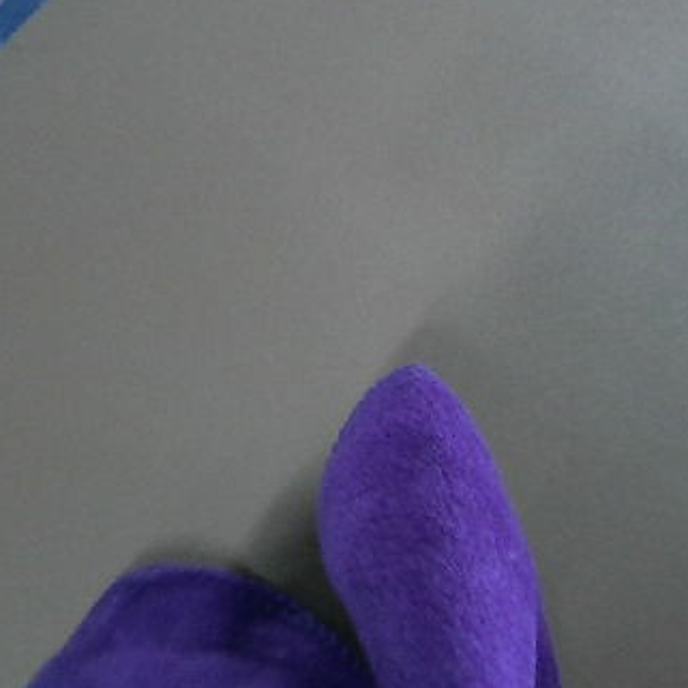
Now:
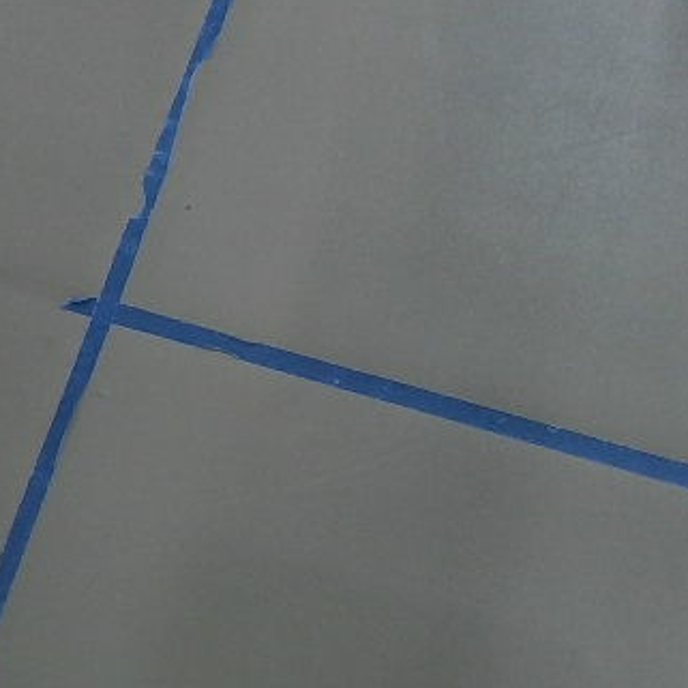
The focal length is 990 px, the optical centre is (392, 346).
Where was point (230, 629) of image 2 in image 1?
[404, 88]
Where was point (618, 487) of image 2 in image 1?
out of view
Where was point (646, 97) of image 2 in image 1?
out of view
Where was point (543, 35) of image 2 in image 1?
out of view
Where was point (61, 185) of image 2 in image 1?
out of view
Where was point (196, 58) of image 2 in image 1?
out of view
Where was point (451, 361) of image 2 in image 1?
out of view
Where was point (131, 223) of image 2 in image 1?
out of view
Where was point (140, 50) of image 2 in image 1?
out of view
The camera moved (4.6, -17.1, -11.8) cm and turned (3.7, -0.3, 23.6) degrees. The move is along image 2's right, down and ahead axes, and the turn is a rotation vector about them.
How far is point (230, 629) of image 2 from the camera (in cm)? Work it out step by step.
In image 1: (404, 88)
Lens distortion: small
Without the rotation = (404, 88) rotated by (-3.7, 0.3, -23.6) degrees = (319, 169)
Parallax in y = 169 - 629 = -460 px
Pixels from centre = 169 - 346 = -177 px
Depth = (focal length * move down - pixels from centre * move ahead) / parallax = (990 * (-17.1) - (-177) * (-11.8)) / (-460) = (-16929 - 2088.6) / (-460) = -19017.6 / (-460) = 41.3 cm
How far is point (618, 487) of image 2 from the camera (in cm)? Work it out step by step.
In image 1: out of view, so can't triangulate
Depth by eye ~ 41.7 cm
